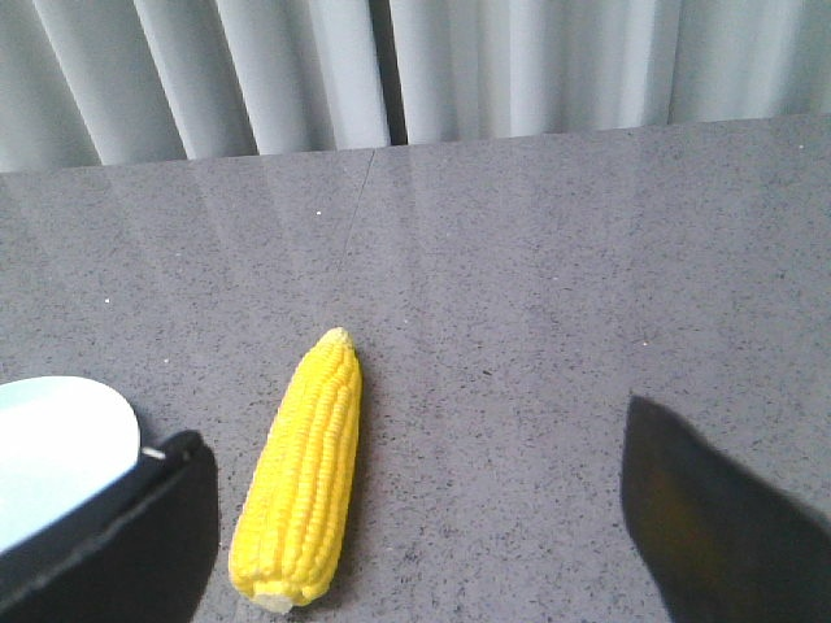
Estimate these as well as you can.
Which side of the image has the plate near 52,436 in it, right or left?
left
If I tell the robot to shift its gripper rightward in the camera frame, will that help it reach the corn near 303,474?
no
